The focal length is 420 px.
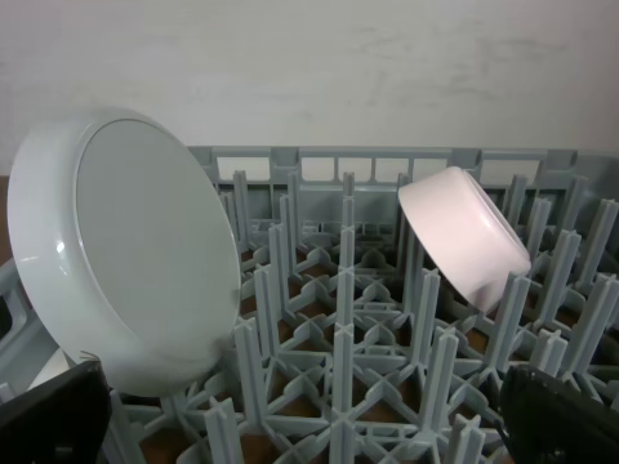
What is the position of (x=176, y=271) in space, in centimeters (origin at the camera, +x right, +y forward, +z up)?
(-8.1, 25.5, -2.4)

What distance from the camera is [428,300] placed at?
0.267 m

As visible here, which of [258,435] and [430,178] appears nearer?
[258,435]

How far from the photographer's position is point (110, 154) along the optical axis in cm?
22.7

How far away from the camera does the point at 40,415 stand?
0.071m

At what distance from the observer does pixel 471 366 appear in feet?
0.976

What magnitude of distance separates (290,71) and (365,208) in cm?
22.3

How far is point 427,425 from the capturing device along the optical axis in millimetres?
249

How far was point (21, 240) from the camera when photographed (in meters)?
0.181

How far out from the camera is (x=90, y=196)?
0.205m

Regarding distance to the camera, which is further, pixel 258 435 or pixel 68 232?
pixel 258 435

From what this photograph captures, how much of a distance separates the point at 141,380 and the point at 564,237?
290 millimetres

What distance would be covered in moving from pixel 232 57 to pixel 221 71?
2.6cm

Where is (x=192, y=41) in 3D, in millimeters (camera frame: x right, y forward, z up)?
(-154, 547, 251)

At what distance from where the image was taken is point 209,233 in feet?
0.999

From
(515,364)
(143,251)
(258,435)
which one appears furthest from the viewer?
(515,364)

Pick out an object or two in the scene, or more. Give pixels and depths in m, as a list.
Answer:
- plate [129,251]: 0.221 m

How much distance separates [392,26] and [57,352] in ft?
1.627
